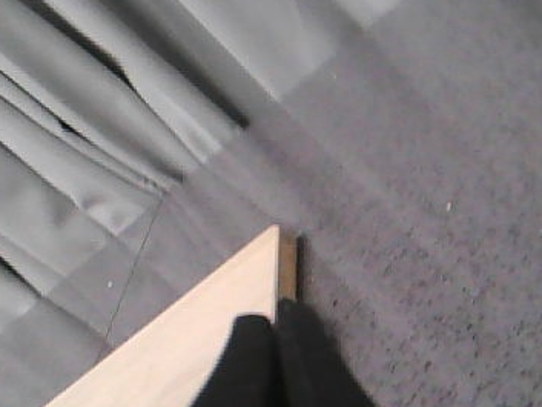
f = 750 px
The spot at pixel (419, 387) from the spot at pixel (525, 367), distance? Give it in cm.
4.6 centimeters

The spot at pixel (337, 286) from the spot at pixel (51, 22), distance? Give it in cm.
51.4 centimeters

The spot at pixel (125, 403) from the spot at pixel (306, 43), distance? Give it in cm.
42.3 centimeters

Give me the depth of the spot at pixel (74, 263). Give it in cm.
86.7 centimeters

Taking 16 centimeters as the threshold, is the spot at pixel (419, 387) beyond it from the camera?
Yes

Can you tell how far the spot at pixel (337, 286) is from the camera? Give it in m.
0.386 meters

